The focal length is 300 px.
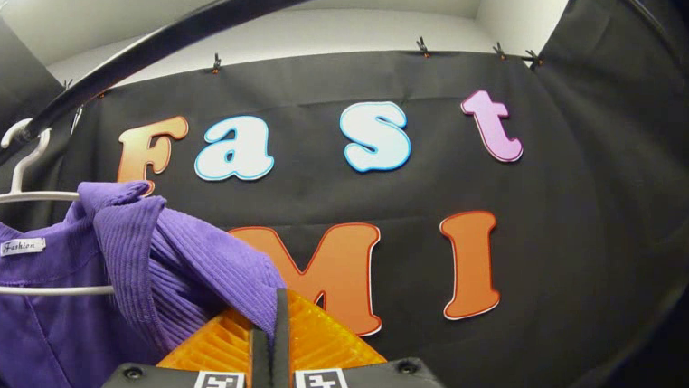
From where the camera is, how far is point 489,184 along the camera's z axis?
74.5 centimetres

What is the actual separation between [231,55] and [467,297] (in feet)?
5.732

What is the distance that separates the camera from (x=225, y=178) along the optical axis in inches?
29.71

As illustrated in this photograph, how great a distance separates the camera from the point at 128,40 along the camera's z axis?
1451 millimetres

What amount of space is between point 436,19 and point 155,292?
2.300 m

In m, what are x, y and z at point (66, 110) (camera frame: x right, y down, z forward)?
(-0.172, -0.057, 0.112)

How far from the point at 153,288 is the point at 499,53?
137.9 centimetres

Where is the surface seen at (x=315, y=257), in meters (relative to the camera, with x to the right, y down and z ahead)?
(-0.063, 0.169, 0.666)

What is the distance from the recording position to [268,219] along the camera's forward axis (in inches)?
27.76

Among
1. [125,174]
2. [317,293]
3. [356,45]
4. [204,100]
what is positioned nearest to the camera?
[317,293]

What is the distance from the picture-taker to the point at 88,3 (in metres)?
0.951

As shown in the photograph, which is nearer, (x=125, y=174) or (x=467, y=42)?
(x=125, y=174)

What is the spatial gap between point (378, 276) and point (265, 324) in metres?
0.575

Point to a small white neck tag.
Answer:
(22, 247)

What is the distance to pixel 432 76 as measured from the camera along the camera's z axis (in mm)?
917

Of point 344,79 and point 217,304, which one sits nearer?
point 217,304

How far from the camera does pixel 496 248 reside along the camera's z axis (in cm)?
67.3

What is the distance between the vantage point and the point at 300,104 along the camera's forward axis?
86.2 centimetres
